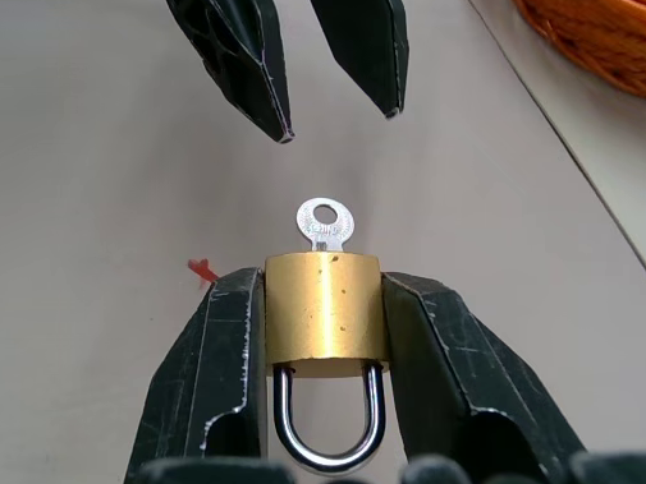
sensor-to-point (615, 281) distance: 24.6 centimeters
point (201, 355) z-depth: 6.9 centimeters
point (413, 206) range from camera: 23.2 centimeters
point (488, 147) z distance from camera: 27.1 centimeters
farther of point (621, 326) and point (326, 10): point (621, 326)
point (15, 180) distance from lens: 17.2 centimeters
